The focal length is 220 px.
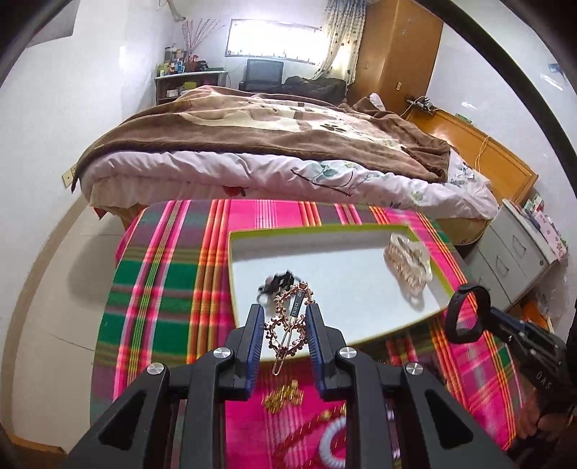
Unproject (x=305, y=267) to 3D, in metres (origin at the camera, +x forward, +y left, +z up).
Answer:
(0.274, -0.024, -0.019)

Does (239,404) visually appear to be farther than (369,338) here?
No

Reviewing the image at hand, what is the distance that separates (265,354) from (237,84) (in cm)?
281.1

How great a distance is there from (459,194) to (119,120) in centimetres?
231.7

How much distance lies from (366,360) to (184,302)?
0.201 m

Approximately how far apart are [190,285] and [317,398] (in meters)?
0.178

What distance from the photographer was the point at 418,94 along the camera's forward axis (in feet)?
4.921

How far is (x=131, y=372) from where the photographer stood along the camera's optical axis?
15.0cm

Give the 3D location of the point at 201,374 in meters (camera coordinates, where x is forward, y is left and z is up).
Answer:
(0.065, 0.029, -0.042)

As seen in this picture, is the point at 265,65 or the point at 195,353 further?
the point at 265,65

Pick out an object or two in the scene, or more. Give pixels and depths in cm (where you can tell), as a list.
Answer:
- rose-gold flowered hair clip [289, 321]: 13.2 cm
- green-rimmed white tray [317, 231]: 28.9 cm
- bracelet [465, 314]
- bed [274, 144]: 65.2 cm

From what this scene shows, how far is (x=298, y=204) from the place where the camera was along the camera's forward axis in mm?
369

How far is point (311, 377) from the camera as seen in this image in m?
0.185

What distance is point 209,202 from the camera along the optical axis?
0.339m

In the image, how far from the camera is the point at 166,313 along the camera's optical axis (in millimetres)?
203

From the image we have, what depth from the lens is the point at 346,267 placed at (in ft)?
0.931

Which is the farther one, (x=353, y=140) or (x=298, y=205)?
(x=353, y=140)

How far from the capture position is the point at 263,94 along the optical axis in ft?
4.812
